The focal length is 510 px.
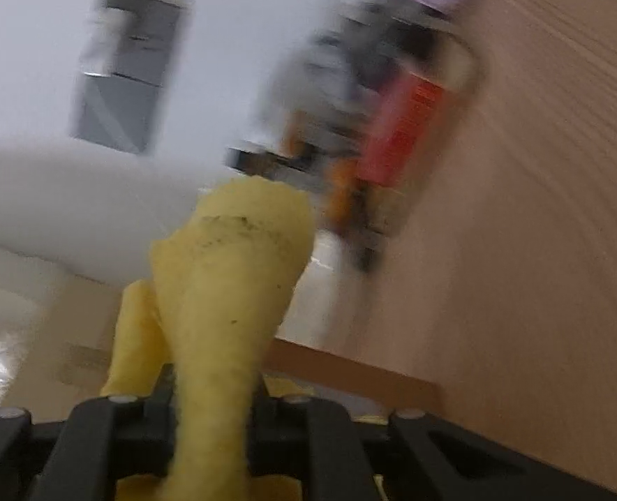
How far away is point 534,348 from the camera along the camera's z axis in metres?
0.188

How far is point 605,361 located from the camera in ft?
0.491

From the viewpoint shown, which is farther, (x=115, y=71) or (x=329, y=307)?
(x=115, y=71)

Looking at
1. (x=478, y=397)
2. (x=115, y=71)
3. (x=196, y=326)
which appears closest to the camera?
(x=196, y=326)

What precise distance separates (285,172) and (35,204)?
1.038 ft

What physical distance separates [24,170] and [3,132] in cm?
5.5

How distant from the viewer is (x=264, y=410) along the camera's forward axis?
0.312 feet

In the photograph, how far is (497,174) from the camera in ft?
0.843

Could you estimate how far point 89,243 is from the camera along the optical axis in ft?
2.015

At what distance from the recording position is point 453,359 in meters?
0.243

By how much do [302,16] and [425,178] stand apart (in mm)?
225

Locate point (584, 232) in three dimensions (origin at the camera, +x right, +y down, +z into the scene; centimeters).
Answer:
(10.5, -0.7, 18.0)

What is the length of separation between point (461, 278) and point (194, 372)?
19.3 cm

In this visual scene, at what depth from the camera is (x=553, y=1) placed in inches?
9.23

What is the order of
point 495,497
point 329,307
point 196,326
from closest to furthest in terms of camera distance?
point 495,497 → point 196,326 → point 329,307

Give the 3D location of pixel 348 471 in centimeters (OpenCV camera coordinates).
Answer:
(0.7, 3.1, 7.1)

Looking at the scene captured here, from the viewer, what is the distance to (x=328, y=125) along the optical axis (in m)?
0.491

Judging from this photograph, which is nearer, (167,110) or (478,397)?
(478,397)

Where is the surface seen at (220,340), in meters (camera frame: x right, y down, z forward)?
(-0.017, 0.017, 0.100)

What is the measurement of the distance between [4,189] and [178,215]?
225 millimetres

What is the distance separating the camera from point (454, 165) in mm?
306

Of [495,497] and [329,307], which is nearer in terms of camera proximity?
[495,497]

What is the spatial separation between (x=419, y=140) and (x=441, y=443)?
288 mm
